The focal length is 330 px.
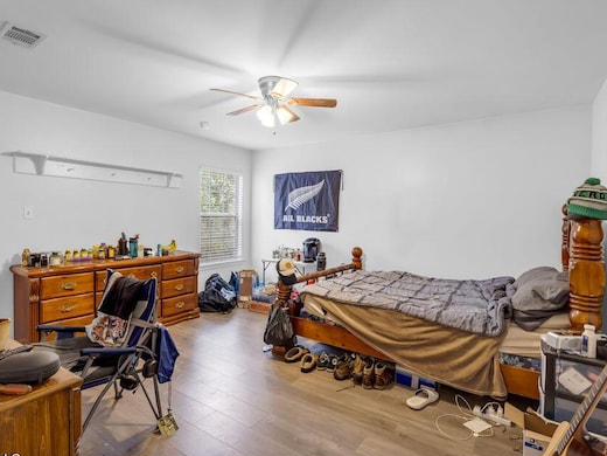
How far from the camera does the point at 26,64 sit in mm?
2488

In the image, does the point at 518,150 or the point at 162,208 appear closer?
the point at 518,150

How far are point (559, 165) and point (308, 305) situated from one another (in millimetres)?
2888

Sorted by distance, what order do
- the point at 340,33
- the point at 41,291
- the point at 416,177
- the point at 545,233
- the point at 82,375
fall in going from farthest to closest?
the point at 416,177
the point at 545,233
the point at 41,291
the point at 340,33
the point at 82,375

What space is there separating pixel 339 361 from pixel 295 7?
272cm

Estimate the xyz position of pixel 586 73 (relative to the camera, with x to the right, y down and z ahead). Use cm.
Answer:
(216, -118, 264)

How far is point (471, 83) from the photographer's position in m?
2.84

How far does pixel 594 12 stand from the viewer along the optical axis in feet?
6.22

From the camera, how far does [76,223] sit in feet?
11.9

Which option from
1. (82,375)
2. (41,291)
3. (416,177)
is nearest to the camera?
(82,375)

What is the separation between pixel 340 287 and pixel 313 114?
189 cm

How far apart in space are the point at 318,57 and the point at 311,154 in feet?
9.08

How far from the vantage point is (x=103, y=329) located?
86.4 inches

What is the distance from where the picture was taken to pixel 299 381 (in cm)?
276

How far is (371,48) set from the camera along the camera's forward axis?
2245 millimetres

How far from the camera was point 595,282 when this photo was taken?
1935 mm

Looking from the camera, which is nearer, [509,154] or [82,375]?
[82,375]

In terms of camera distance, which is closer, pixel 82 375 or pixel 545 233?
pixel 82 375

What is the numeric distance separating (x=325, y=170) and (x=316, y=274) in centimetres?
195

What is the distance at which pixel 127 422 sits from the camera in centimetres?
211

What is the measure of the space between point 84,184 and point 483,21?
13.1 feet

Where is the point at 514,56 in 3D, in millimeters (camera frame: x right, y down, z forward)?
(1459, -1186, 2377)

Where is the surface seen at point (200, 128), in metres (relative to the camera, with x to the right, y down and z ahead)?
(-1.36, -1.31, 4.29)
